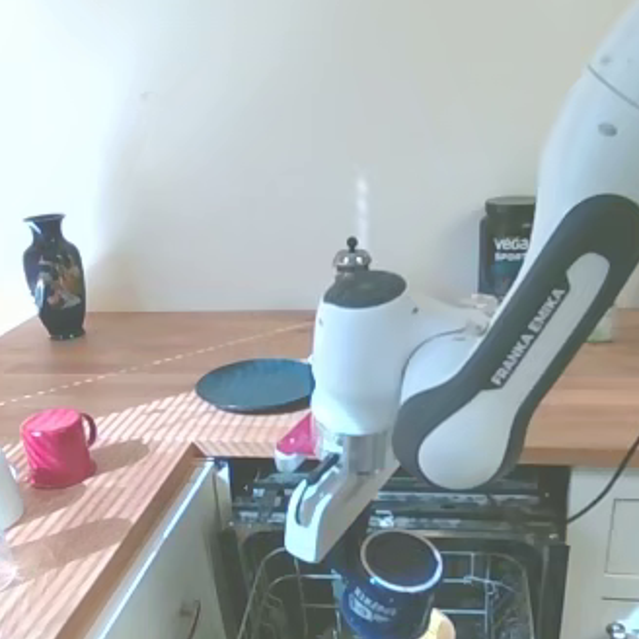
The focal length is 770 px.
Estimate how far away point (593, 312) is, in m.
0.529
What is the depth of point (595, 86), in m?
0.513
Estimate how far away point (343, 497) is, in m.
0.742
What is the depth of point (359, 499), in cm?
77.3
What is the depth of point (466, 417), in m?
0.574
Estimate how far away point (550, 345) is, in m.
0.544
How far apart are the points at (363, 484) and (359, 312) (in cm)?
20.5
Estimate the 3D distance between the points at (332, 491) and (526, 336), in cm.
24.8
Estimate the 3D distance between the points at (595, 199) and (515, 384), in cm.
13.7
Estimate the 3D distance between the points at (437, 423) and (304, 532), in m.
0.197
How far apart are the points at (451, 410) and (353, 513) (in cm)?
23.0
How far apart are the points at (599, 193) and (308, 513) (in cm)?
36.1
